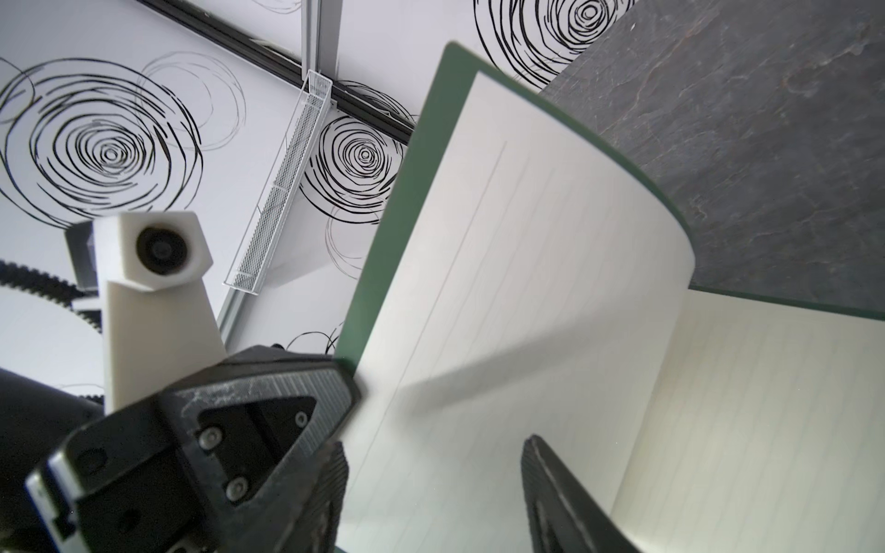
sideways offset the cream notebook vs gripper
(in inches) 1.4 to the right
Is the cream notebook beyond where the jaws end up after a 0.6 inches advance along their pointing direction? Reply YES or NO. YES
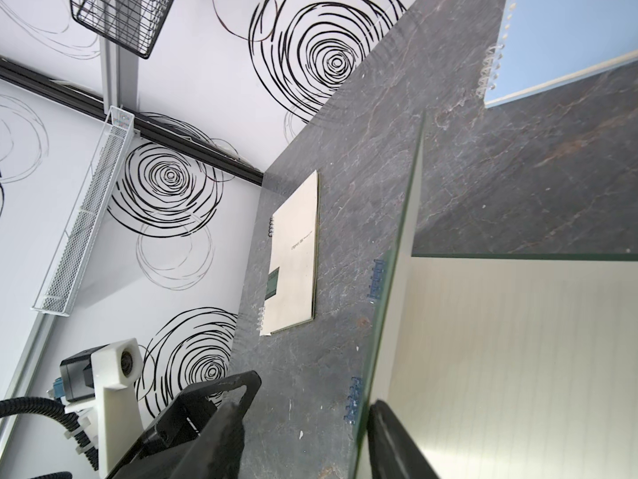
sideways offset the cream notebook at (290, 289) vs gripper
(in inches) 1.1 to the left
Is the cream notebook at (290, 289) beyond where the jaws end up after a 6 inches advance along their pointing direction? Reply YES or NO. YES
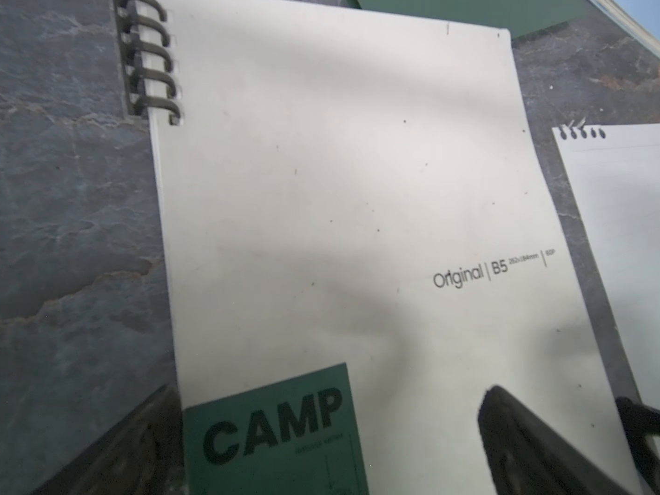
sideways offset the cream notebook at (365, 240) vs gripper
(in inches) 0.5 to the right
Is the cream notebook at (365, 240) beyond where the jaws end up after a 2.8 inches advance along their pointing direction? Reply YES or NO. NO
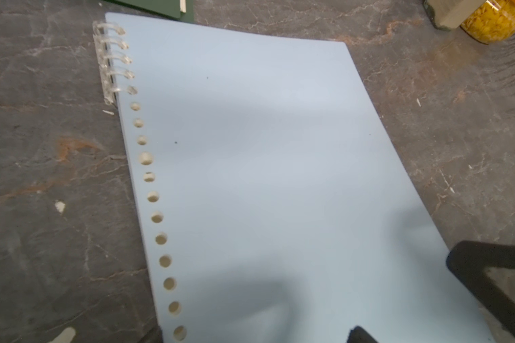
sideways offset the cream spiral-bound notebook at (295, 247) vs gripper
(in inches) 0.8 to the right
Is the cream spiral-bound notebook beyond where the jaws end up after a 0.8 inches advance along their pointing direction? Reply YES or NO. YES
